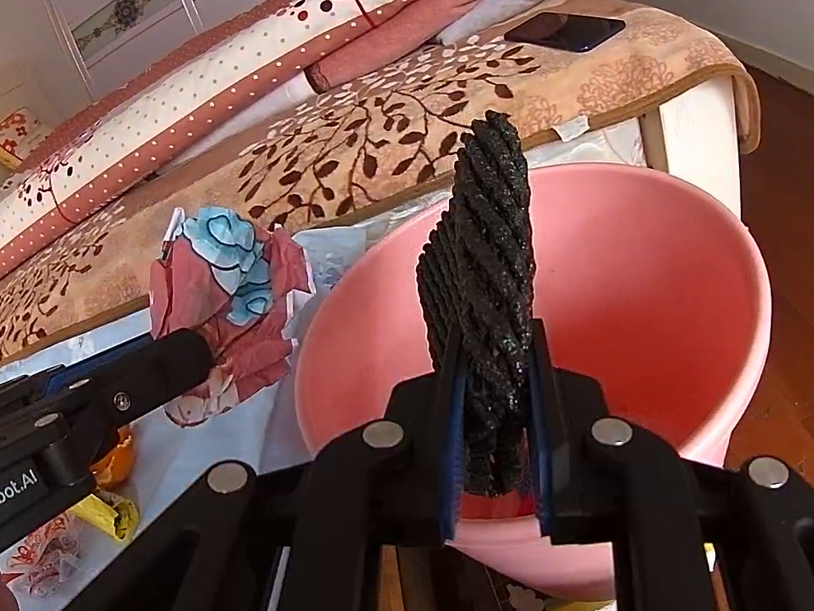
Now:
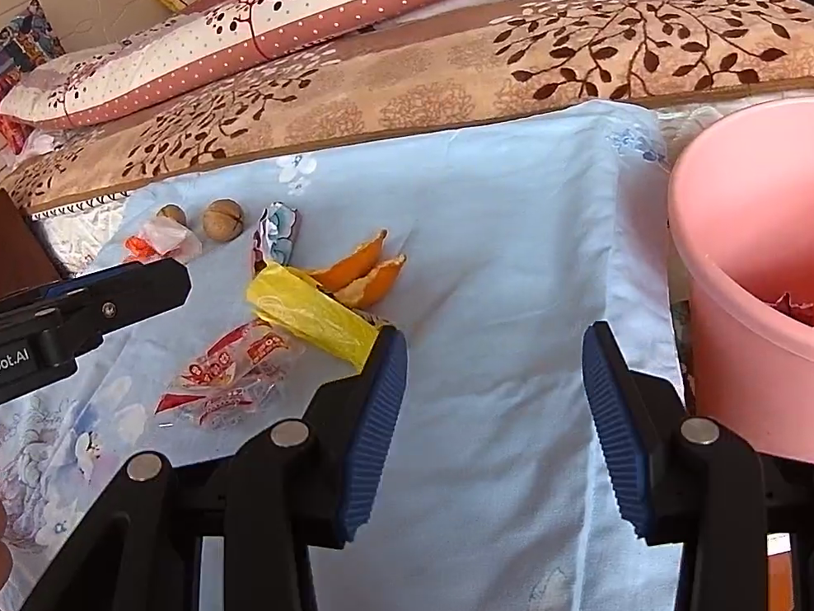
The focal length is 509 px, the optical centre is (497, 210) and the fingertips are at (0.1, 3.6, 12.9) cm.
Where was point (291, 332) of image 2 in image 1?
[68, 515]
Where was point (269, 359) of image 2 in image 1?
[59, 538]
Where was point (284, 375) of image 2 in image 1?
[73, 548]
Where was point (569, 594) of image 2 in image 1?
out of view
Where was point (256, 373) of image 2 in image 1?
[55, 549]
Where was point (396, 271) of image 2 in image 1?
[131, 450]
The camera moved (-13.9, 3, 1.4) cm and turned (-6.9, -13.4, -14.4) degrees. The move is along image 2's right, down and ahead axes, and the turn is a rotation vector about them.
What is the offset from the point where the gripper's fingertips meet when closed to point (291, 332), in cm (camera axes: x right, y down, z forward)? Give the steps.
Match in image 1: (68, 515)
Lens distortion: too large to triangulate
Estimated depth ≈ 25.3 cm
Right of the camera ≈ -11.1 cm
Down from the camera ≈ 6.6 cm
From the fingertips = (right, down, depth) - fingertips = (-11.1, 6.6, 25.3) - (0.1, 3.6, 12.9) = (-11.2, 3.0, 12.4) cm
If I closed now, would that point be between the fingertips? no
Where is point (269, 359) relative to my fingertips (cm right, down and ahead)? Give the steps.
Match in image 1: (59, 538)
Lens distortion: too large to triangulate
Estimated depth ≈ 23.2 cm
Right of the camera ≈ -11.5 cm
Down from the camera ≈ 7.6 cm
From the fingertips = (right, down, depth) - fingertips = (-11.5, 7.6, 23.2) - (0.1, 3.6, 12.9) = (-11.6, 4.0, 10.3) cm
If I closed now, would that point be between the fingertips? no
